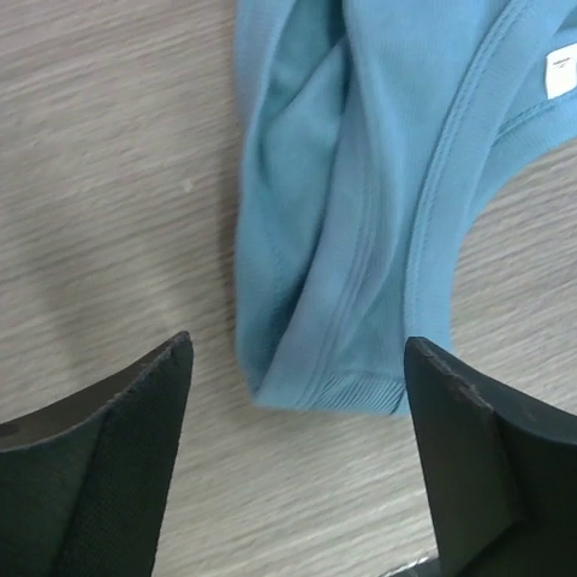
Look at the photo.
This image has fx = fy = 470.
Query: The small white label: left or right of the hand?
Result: right
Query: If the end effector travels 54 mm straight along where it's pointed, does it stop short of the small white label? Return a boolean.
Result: true
